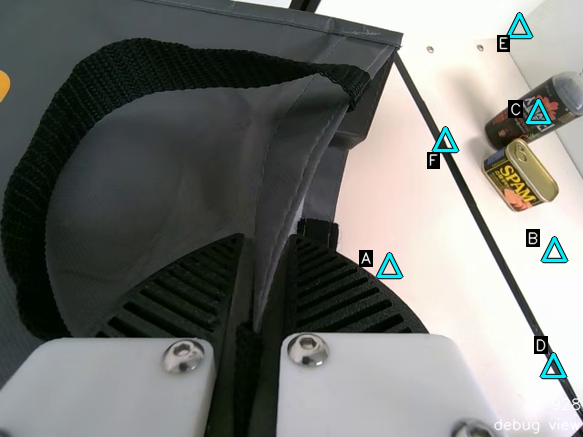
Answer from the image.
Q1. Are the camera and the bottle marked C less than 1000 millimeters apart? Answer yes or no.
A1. Yes

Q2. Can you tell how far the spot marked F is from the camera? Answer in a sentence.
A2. From where the picture was taken, the spot marked F is about 519 millimeters away.

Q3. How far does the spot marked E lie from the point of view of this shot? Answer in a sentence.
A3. Seen from the camera, the spot marked E lies at a depth of 649 millimeters.

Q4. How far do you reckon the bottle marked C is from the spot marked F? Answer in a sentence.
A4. The direct distance between the bottle marked C and the spot marked F works out to 128 millimeters.

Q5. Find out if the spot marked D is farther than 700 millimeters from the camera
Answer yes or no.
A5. No

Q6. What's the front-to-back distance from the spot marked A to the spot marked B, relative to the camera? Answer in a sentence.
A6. Behind the spot marked A, at a greater camera distance, sits the spot marked B, by 126 millimeters.

